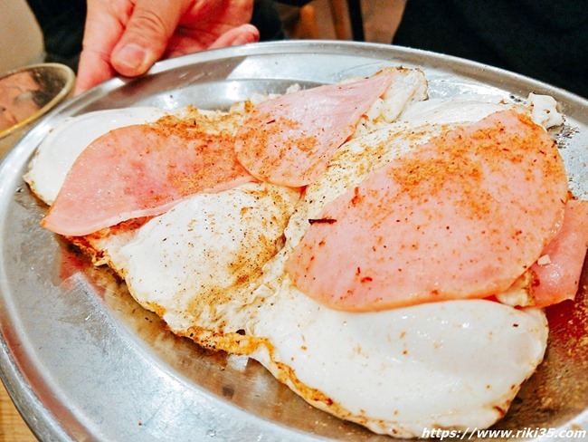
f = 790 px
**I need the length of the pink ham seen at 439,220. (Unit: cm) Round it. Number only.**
10

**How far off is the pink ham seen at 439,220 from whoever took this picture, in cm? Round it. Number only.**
27

